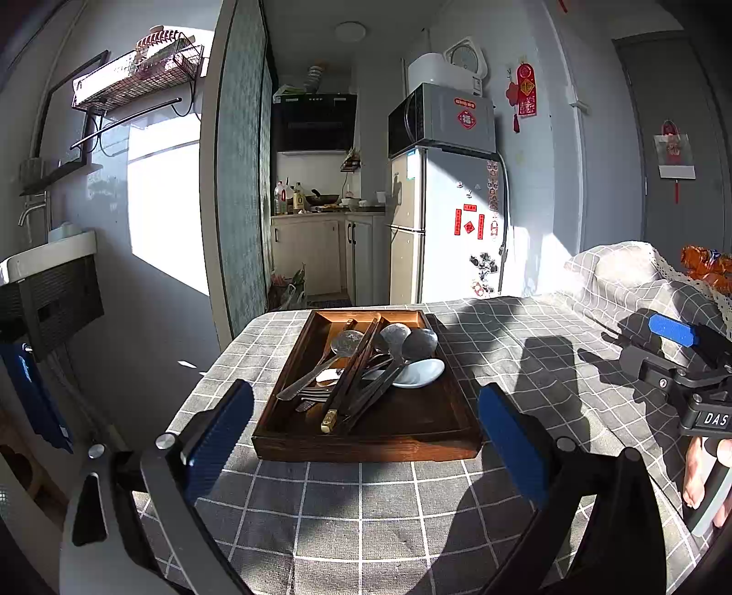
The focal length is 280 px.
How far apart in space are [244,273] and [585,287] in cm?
130.2

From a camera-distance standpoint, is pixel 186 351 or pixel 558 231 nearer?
pixel 186 351

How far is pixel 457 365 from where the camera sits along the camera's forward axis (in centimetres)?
33.5

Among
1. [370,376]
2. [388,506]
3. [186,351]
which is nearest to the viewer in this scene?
[388,506]

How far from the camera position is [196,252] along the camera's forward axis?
0.612 meters

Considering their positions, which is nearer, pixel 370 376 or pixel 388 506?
pixel 388 506

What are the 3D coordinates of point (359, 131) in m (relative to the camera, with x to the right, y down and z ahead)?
(-0.030, -1.429, 2.026)

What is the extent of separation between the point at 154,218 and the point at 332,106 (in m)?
2.127

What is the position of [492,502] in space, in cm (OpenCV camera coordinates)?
(9.2, 14.2, 14.7)

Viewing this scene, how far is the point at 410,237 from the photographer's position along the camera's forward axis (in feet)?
3.242

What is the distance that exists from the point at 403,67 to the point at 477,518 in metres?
2.841

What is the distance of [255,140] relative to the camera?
140.6 cm

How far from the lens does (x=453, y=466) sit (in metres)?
0.188

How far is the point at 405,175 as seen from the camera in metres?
0.971

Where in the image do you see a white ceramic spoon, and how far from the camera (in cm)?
(423, 373), 27.7 cm

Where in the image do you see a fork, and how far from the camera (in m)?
(316,394), 0.235 m

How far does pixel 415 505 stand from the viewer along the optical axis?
0.156 metres

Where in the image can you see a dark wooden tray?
(293, 440)

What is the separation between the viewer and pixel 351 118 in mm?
2132

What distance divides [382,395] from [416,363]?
0.054 meters

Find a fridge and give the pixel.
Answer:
(449, 229)
